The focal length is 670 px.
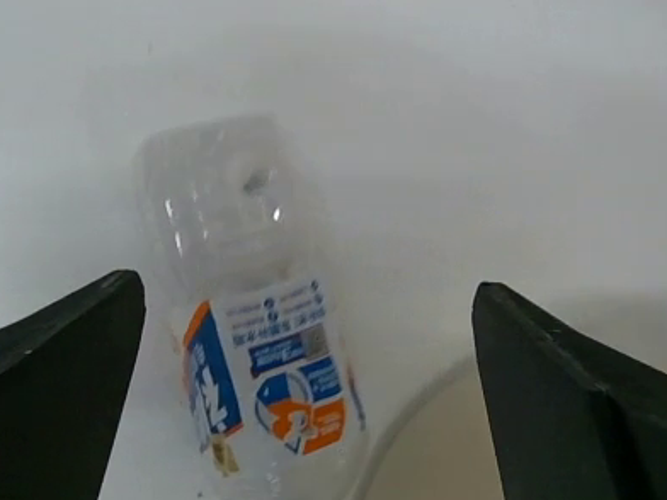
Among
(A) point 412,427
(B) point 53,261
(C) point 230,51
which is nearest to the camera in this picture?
(B) point 53,261

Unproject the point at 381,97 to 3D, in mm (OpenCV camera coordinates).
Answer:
(26, -81, 353)

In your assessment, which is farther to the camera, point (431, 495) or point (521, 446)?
point (431, 495)

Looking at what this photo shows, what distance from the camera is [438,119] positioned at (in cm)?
36.7

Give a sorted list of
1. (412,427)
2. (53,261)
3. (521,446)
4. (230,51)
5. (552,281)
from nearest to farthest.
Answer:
1. (521,446)
2. (53,261)
3. (230,51)
4. (412,427)
5. (552,281)

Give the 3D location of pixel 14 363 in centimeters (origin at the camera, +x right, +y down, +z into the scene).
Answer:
(-4.5, 1.6, 9.4)

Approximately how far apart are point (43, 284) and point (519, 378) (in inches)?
9.06

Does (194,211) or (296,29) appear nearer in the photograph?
(194,211)

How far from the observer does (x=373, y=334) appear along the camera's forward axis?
1.127 ft

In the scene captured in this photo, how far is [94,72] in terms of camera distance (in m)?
0.296

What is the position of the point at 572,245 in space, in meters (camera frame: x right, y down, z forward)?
(0.143, -0.003, 0.399)

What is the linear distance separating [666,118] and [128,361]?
1.351ft

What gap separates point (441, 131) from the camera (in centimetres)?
36.7

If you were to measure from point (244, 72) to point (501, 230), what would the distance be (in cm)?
16.8

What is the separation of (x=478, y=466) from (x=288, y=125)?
200mm

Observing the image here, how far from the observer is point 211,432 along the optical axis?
0.260 meters

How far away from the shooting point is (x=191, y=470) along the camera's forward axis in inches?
12.00

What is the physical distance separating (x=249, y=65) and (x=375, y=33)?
75mm

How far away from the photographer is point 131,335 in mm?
147

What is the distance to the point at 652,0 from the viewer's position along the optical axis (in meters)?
0.441

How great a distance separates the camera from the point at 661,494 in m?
0.065

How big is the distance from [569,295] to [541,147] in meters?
0.089

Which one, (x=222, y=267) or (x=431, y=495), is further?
(x=431, y=495)
